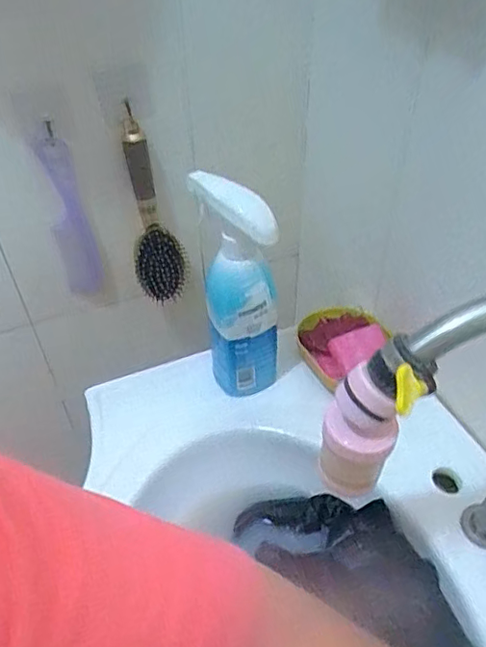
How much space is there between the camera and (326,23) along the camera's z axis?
61.1cm

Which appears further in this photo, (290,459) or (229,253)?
(290,459)

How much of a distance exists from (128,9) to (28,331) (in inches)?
17.32

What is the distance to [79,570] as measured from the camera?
16.1cm

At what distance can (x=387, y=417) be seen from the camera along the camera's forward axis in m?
0.31

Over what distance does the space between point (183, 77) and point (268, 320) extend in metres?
0.28

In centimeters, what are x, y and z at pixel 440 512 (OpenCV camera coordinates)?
(17.9, 17.2, 49.8)

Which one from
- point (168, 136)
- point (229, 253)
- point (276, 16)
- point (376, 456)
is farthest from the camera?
point (168, 136)

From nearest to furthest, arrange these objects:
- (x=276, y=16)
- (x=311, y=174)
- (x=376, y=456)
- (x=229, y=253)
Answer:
(x=376, y=456)
(x=229, y=253)
(x=276, y=16)
(x=311, y=174)

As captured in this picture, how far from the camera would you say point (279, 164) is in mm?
752

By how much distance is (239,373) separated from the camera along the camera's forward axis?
580mm

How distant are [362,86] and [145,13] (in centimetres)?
30.8

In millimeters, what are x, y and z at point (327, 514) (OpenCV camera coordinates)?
(86, 194, 554)

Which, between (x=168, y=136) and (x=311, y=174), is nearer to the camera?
(x=168, y=136)

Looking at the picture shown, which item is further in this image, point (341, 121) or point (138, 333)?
point (138, 333)

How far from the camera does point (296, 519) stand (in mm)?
557

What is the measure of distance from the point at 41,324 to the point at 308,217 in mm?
405

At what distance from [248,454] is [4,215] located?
387mm

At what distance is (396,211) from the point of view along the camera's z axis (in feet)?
2.61

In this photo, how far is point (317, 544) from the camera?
0.55 metres

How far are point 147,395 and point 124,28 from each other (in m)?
0.36

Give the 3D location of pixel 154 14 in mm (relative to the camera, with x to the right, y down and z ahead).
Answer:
(-75, -261, 475)

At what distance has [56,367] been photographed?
0.79 meters
